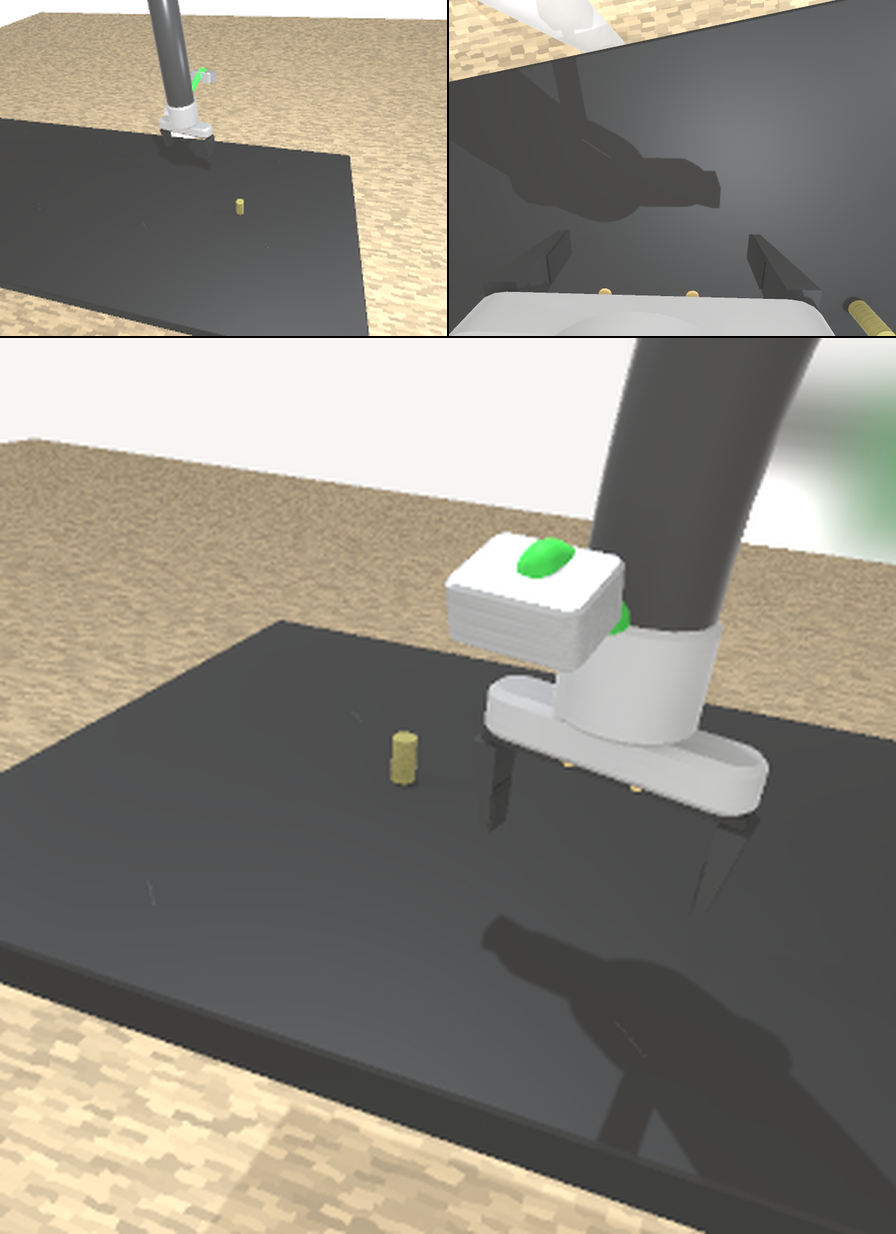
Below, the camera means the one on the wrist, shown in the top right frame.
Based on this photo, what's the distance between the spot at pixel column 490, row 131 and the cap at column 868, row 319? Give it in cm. Somewhere around 33.1 cm.
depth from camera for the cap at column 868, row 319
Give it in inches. The depth is 8.4 in.
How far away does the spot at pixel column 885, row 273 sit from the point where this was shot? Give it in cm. About 22.6 cm.
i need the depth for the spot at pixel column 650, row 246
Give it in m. I'd estimate 0.218 m.
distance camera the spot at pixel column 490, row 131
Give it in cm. Depth: 19.1 cm.
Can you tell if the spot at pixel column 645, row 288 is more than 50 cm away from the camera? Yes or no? No.
